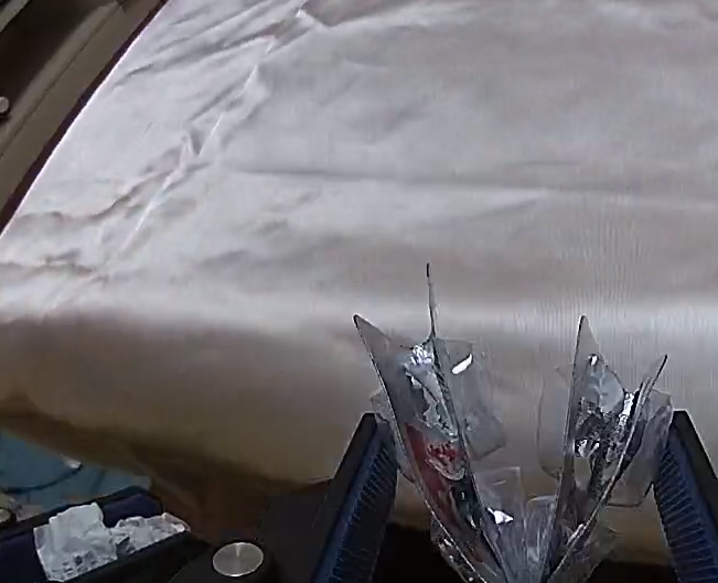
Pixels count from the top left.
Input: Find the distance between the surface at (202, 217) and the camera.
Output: Approximately 264 mm
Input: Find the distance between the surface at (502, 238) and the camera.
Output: Approximately 194 mm
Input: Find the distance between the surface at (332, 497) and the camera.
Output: Approximately 97 mm
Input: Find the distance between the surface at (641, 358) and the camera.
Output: Approximately 153 mm
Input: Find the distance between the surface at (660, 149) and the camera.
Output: Approximately 187 mm
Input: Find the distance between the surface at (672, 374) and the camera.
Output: Approximately 148 mm
